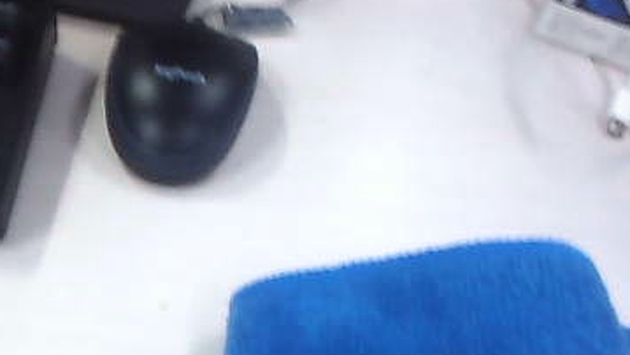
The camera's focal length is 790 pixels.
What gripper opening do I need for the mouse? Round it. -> I'd estimate 6 centimeters.
